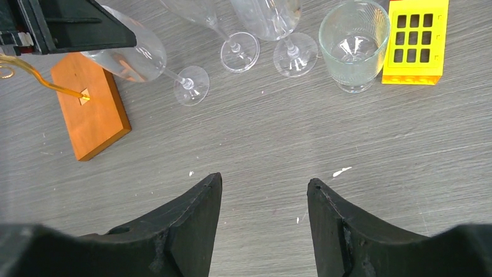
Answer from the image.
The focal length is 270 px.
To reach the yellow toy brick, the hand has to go right.
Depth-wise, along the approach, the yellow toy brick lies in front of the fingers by 20.3 cm.
